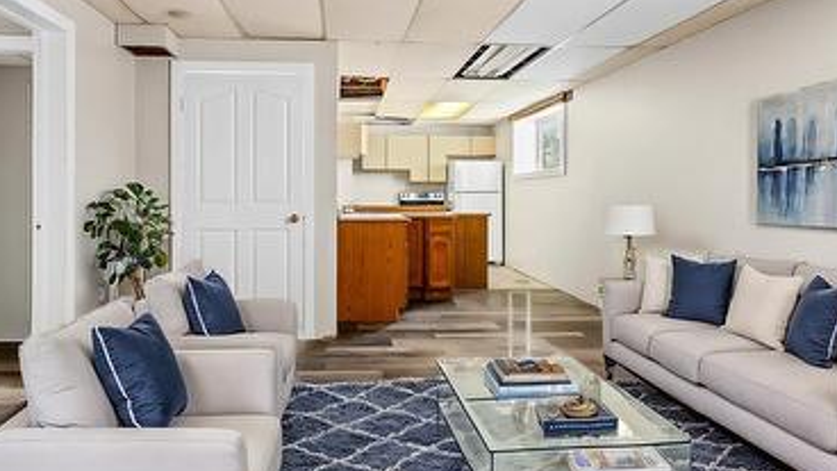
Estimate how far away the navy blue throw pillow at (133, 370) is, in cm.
187.2
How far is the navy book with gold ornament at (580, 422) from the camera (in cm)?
217.2
